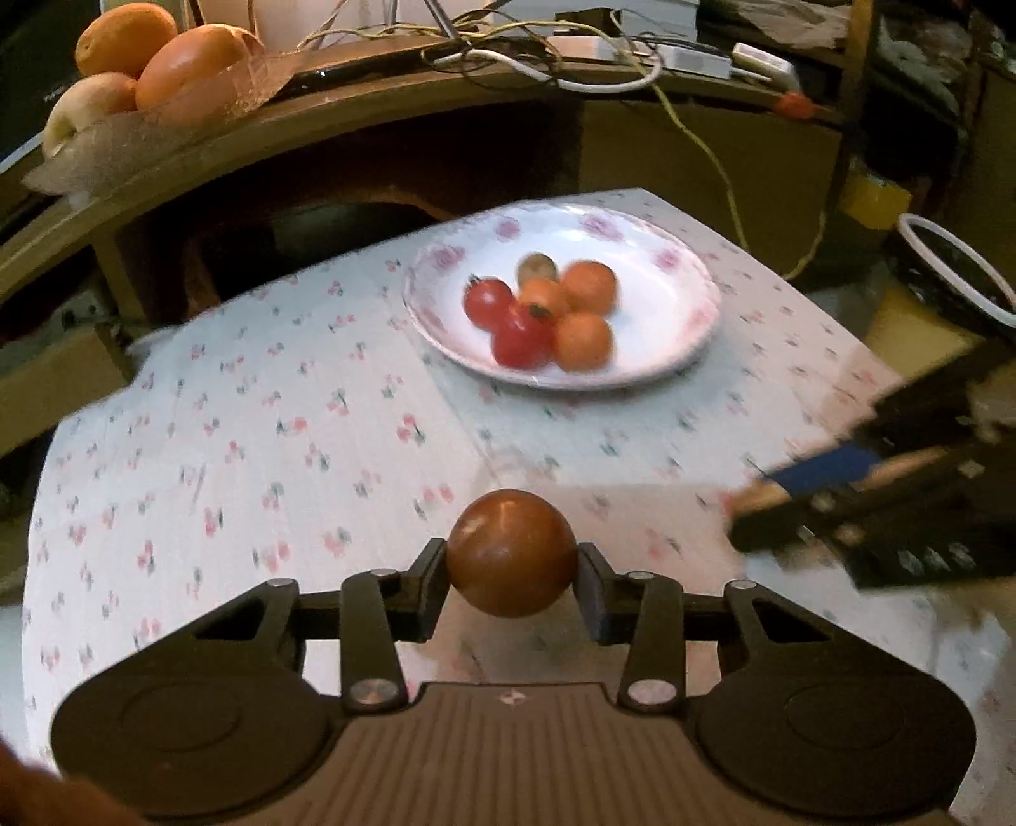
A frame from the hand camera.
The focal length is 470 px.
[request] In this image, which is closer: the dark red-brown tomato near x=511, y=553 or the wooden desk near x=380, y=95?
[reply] the dark red-brown tomato
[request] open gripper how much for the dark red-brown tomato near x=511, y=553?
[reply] approx. 0.040 m
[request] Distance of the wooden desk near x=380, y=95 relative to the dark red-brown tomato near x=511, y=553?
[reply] approx. 0.312 m
